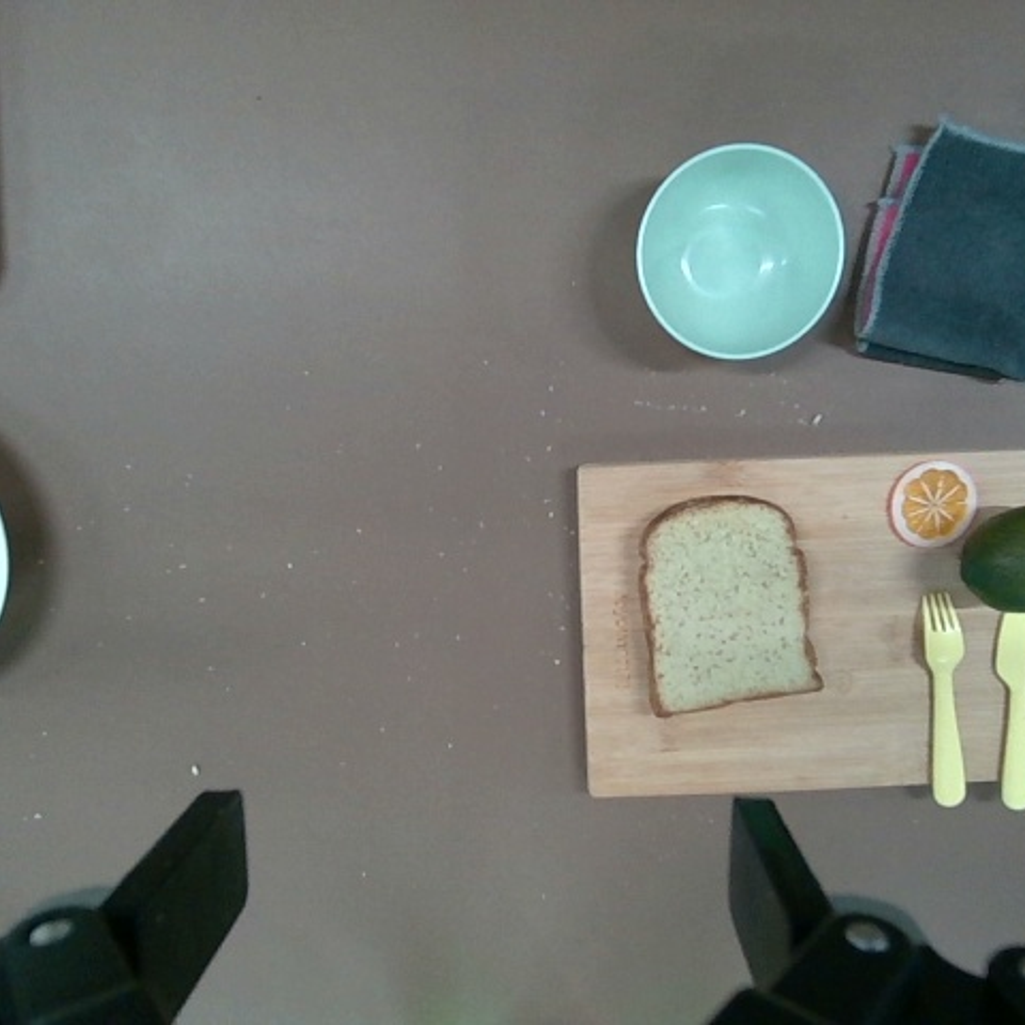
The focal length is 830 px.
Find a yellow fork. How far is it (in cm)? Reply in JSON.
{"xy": [944, 645], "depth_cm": 55.3}
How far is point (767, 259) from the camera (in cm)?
51.3
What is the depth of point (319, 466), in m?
0.556
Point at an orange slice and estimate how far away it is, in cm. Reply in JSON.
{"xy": [936, 502], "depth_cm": 54.0}
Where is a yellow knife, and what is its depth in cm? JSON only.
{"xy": [1017, 624], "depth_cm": 55.6}
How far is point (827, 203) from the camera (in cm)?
47.2
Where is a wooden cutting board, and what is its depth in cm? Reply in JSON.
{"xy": [850, 735], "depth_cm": 57.9}
